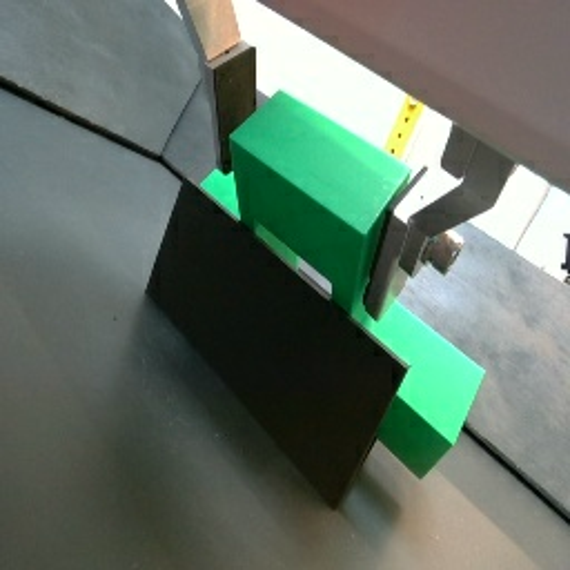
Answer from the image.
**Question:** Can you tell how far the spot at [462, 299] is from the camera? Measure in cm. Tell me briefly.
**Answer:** In this image, the depth of the spot at [462, 299] is roughly 37.9 cm.

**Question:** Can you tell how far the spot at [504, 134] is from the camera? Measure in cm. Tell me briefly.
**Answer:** In this image, the depth of the spot at [504, 134] is roughly 7.6 cm.

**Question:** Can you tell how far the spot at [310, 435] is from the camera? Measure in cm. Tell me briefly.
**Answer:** In this image, the depth of the spot at [310, 435] is roughly 13.6 cm.

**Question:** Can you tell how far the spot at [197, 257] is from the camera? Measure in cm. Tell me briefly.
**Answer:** In this image, the depth of the spot at [197, 257] is roughly 16.3 cm.

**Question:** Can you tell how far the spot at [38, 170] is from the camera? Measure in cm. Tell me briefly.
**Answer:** In this image, the depth of the spot at [38, 170] is roughly 22.2 cm.

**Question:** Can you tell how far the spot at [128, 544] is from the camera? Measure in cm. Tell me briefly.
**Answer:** In this image, the depth of the spot at [128, 544] is roughly 7.9 cm.

